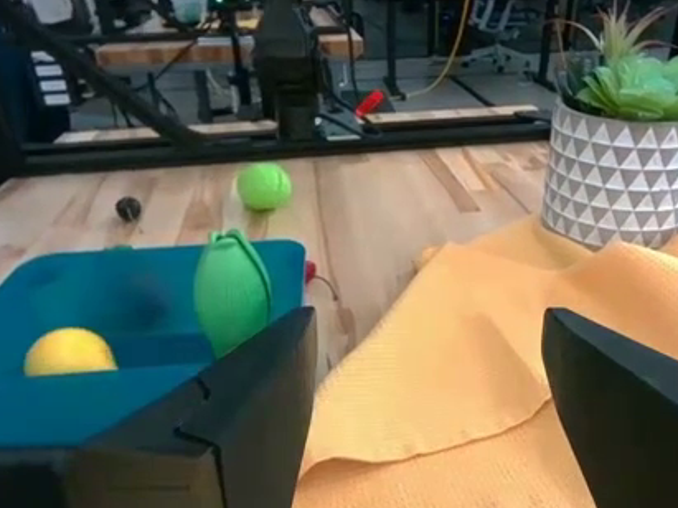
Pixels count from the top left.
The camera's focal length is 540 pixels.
The estimated depth of the spot at pixel (655, 375) from the camera is 2.8 inches.
Between the spot at pixel (525, 489) and the spot at pixel (291, 342), the one more in the foreground is the spot at pixel (291, 342).
The straight-line distance between the spot at pixel (291, 342) and the spot at pixel (525, 489) is 9.0 inches.
